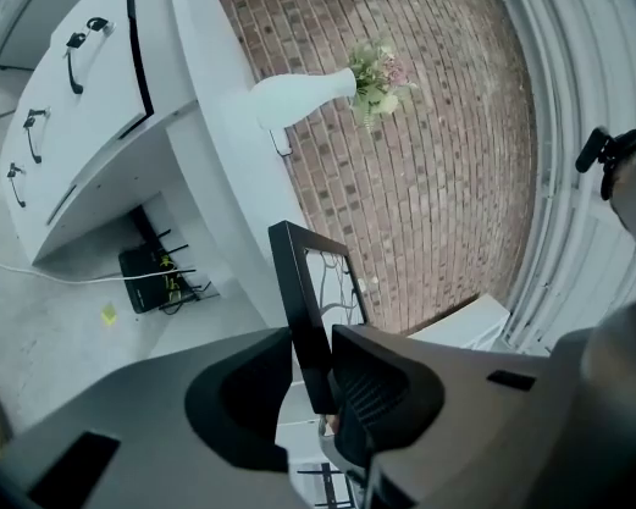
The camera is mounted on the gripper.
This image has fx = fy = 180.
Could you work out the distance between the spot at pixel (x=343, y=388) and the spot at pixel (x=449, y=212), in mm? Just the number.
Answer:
1088
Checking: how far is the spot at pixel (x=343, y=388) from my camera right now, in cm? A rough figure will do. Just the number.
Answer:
10
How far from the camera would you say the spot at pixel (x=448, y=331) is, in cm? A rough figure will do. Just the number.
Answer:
115
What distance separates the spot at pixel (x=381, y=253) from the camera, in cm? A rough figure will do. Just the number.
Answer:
93
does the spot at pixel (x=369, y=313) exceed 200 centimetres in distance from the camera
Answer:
no
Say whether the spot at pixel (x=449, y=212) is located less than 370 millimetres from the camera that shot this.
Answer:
no
